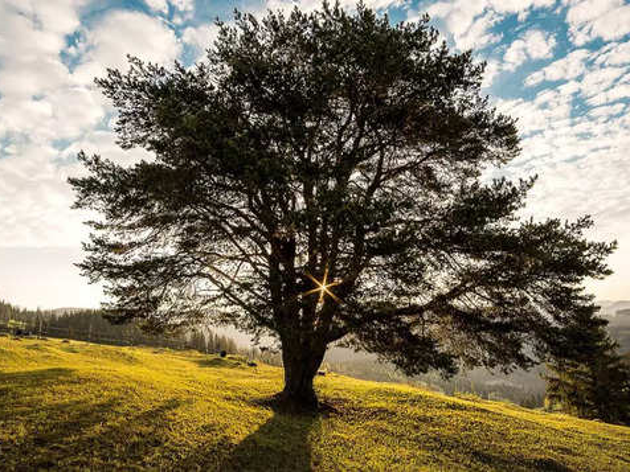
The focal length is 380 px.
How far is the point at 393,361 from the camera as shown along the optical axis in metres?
12.9

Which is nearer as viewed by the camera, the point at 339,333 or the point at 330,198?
the point at 330,198

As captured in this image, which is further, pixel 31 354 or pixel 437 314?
pixel 31 354

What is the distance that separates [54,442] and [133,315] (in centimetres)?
541

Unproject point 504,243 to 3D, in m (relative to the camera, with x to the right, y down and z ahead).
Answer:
(5.68, 0.23, 11.43)

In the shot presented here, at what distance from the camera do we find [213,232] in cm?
1382

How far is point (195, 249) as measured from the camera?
541 inches

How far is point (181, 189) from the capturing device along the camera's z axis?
1212cm

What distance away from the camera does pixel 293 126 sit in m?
12.3

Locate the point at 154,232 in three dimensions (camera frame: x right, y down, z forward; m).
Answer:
(-5.77, -0.15, 13.83)

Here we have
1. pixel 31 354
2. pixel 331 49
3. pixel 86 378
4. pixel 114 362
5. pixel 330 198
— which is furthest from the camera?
pixel 114 362

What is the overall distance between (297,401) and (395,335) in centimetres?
529

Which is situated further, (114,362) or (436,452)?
(114,362)

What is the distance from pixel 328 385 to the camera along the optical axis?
24483 mm

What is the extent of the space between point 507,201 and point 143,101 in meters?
12.3

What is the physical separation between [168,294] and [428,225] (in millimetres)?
9253

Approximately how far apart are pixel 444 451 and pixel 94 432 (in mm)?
10099

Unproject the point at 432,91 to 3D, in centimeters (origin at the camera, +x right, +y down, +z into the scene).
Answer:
(388, -477, 1265)

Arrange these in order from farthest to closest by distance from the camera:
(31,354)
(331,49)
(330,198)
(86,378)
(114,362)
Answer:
(114,362) > (31,354) > (86,378) > (331,49) > (330,198)

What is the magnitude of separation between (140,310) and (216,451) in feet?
20.0

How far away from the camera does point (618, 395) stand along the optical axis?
35.8 meters

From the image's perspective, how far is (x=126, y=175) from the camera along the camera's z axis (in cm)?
1276

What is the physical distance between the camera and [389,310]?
11.8 m
